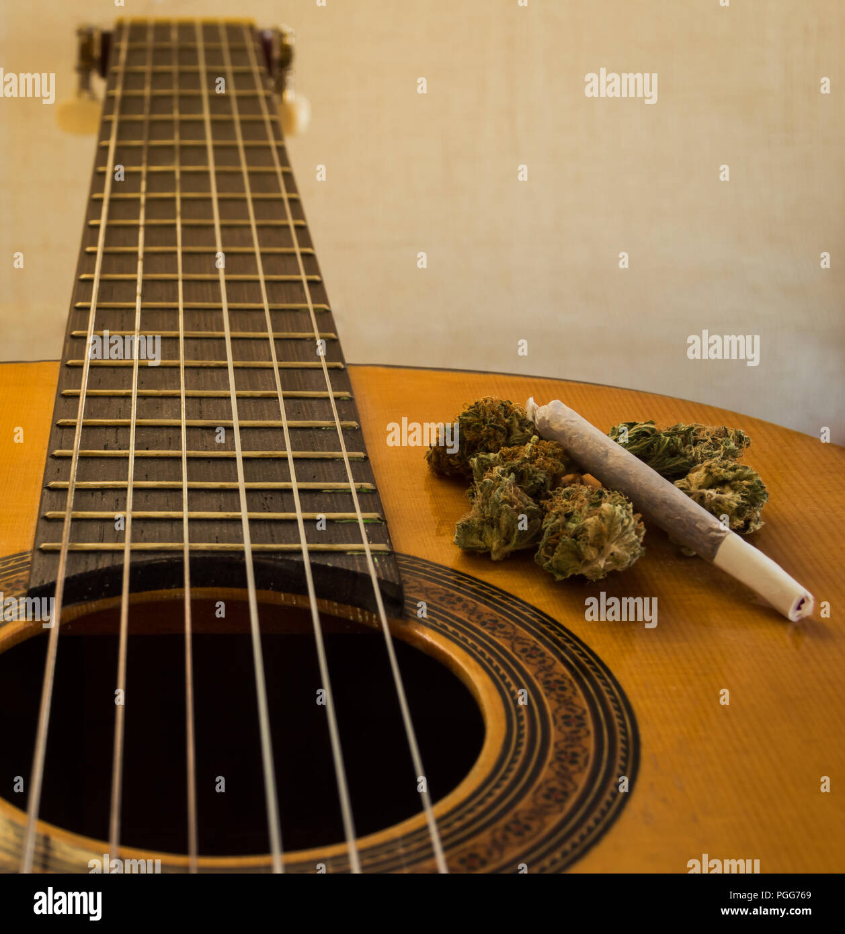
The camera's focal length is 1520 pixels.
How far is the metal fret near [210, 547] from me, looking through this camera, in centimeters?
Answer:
31.6 centimeters
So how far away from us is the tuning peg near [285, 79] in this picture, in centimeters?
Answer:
52.8 centimeters
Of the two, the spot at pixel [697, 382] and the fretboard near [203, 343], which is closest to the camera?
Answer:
The fretboard near [203, 343]
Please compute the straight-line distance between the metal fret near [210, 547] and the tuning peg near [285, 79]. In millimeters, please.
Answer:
260 millimeters
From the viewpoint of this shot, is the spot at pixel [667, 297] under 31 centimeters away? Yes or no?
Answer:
No
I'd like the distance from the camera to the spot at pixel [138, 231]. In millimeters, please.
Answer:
432 millimeters
